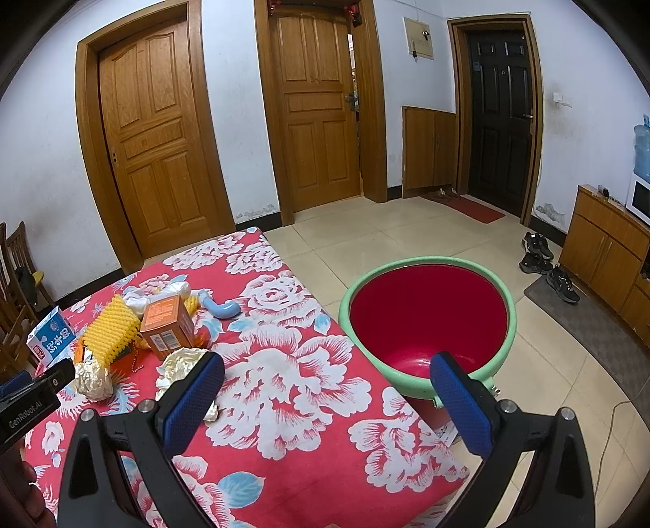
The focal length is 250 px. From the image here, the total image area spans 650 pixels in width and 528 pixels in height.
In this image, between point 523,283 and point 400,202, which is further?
point 400,202

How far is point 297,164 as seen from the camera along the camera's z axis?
6.118ft

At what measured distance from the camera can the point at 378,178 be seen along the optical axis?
200.7 cm

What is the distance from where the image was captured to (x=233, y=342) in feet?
0.848

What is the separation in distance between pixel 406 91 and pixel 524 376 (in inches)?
86.43

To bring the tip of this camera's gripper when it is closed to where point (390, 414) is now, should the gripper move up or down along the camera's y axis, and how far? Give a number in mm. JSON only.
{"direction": "down", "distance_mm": 70}

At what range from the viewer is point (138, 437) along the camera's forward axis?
0.153ft

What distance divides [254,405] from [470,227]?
6.300ft

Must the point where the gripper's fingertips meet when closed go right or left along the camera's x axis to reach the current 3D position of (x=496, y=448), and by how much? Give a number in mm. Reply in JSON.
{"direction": "right", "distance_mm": 46}

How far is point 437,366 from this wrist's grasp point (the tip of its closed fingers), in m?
0.057

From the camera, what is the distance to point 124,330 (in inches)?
8.45

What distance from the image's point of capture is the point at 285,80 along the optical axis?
142.1cm

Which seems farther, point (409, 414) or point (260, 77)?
point (260, 77)

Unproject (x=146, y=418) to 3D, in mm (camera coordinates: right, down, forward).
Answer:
(-58, 44, 56)

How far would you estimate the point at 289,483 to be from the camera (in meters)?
0.138

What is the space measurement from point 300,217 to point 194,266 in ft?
5.382

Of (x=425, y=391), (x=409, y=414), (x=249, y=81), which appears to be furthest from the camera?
(x=249, y=81)

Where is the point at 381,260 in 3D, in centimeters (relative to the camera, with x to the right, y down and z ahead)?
(30.9, -12.1, 136.8)

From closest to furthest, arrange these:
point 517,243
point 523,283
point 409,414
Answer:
1. point 409,414
2. point 523,283
3. point 517,243

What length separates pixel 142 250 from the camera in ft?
5.503

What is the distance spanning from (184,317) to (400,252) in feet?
4.442

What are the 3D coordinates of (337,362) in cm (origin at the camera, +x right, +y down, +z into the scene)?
(1.1, 7.5, 22.7)

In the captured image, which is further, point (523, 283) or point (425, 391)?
point (523, 283)

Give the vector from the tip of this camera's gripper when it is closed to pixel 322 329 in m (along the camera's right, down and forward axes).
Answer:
(-0.005, 0.013, 0.134)

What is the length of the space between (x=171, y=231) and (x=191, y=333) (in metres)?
1.897

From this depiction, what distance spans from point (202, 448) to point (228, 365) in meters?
0.094

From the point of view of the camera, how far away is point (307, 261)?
143.3 centimetres
